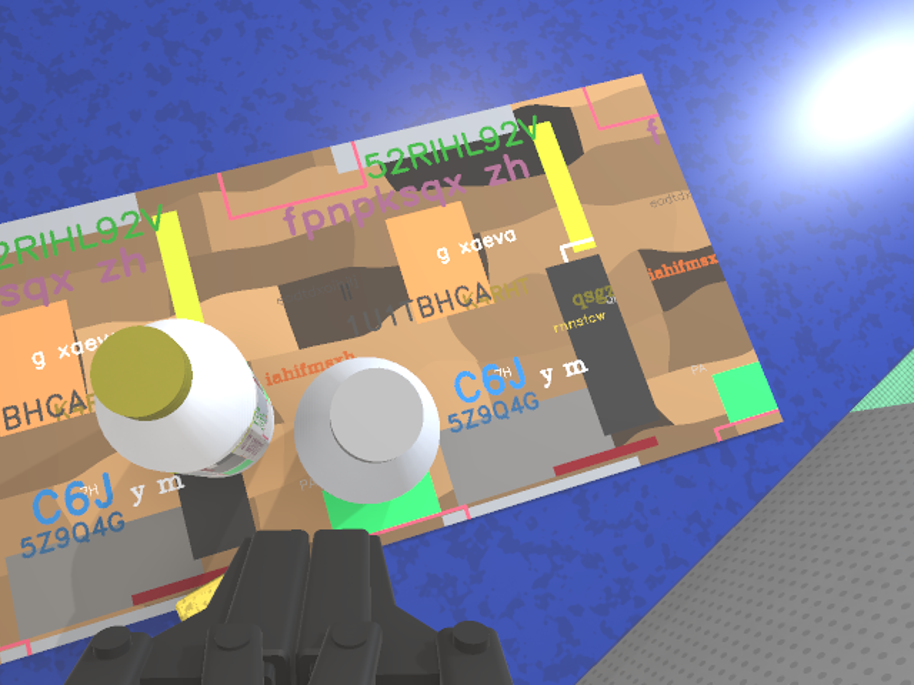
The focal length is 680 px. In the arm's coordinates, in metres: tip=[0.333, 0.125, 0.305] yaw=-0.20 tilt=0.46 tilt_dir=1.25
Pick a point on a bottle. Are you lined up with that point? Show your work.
Bottle: at (366, 430)
Where the gripper would land: (323, 512)
Error right in the image ≈ 0.014 m
Error up in the image ≈ 0.030 m
Image right, in the arm's axes = (cos(yaw), sin(yaw)) = (cos(-0.20), sin(-0.20)) = (0.980, -0.199)
Image up, in the arm's axes = (-sin(yaw), cos(yaw)) = (0.199, 0.980)
Move = error right × image right + error up × image up = 0.014 × (0.980, -0.199) + 0.030 × (0.199, 0.980) = (0.020, 0.027) m
Target = tip + move = (0.333, 0.125) + (0.020, 0.027) = (0.353, 0.152) m
Distance to move = √(0.020² + 0.027²) = 0.034 m
Lined up (within 0.02 m)? 0.034 ≥ 0.02, so no
